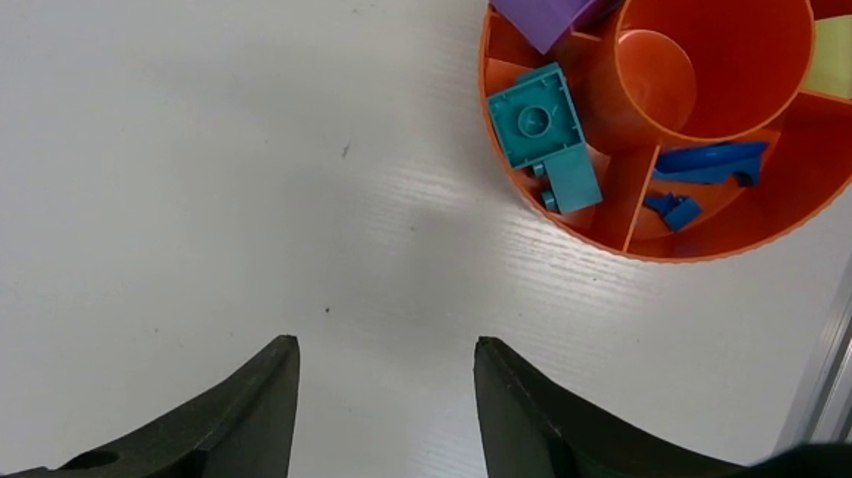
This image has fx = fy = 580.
If I add a logo on one half, which half keeps it off the orange round container seen at 699,64, right or left?
Answer:
Left.
If the goal is to get the blue lego seen at 712,164 farther from the photo's vertical midline, should I tap its right or left side?
Answer:
Left.
